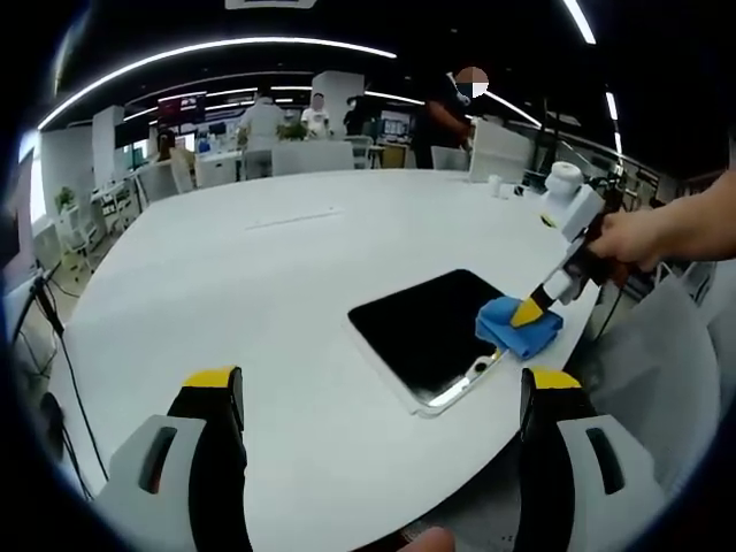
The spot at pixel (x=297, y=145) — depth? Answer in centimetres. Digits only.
108.5

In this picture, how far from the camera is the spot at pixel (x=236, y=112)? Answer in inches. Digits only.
140.1

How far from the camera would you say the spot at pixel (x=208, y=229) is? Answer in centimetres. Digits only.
53.1

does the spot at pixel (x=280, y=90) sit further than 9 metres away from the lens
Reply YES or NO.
NO

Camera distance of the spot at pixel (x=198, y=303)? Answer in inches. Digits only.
11.6

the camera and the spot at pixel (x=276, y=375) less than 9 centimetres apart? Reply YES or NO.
NO

